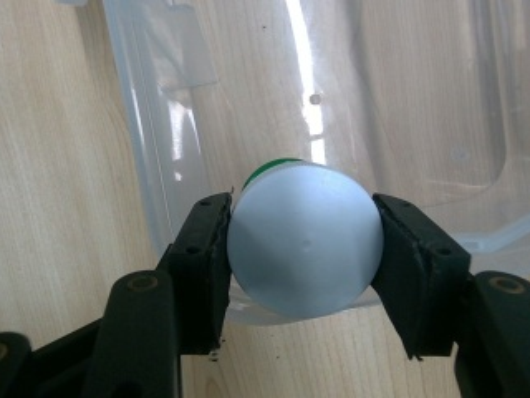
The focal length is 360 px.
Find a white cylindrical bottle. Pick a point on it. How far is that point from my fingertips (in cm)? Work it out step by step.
Where the fingertips would meet: at (297, 219), depth ≈ 11.2 cm
White cylindrical bottle: at (303, 239), depth ≈ 8.8 cm
Forward = object depth − fingertip depth = 8.8 − 11.2 = -2.4 cm
Right of the fingertips ≈ 0.0 cm
Down from the fingertips ≈ 0.3 cm
Distance = √(forward² + right² + down²) = √((-2.4)² + 0.0² + 0.3²) = 2.4 cm
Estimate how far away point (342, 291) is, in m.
0.09
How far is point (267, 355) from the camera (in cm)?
21.7
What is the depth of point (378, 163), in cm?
21.1
